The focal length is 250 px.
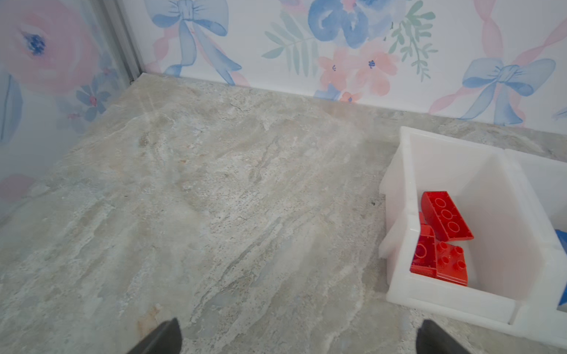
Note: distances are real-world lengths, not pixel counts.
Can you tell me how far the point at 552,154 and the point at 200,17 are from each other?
65.3 cm

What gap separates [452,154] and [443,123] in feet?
0.641

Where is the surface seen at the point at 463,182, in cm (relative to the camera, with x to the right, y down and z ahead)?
(23.7, 0.8, 31.2)

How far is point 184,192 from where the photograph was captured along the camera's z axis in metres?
0.314

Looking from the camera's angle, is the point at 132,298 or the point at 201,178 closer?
the point at 132,298

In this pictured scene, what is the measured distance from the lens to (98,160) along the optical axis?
34.4 cm

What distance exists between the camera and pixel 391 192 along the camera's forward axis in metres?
0.289

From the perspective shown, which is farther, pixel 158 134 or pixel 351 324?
pixel 158 134

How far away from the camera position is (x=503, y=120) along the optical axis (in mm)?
484

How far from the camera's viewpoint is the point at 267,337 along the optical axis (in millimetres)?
214

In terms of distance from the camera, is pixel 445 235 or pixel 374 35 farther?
pixel 374 35

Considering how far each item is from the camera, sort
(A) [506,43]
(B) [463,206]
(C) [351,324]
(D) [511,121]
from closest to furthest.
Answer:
(C) [351,324] → (B) [463,206] → (A) [506,43] → (D) [511,121]

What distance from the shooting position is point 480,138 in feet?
1.400

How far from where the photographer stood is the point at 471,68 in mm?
436

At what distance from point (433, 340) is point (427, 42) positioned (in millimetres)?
476

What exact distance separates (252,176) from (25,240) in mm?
240

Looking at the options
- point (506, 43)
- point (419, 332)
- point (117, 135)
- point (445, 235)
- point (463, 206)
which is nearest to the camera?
point (419, 332)

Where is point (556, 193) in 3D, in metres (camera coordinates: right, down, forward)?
(0.337, 0.019, 0.285)

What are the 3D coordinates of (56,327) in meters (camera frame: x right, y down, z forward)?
(-0.191, 0.119, 0.215)

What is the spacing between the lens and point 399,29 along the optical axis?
41.6cm

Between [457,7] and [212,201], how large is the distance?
1.502 feet

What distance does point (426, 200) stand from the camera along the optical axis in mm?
295

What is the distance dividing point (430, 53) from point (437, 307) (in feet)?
1.319
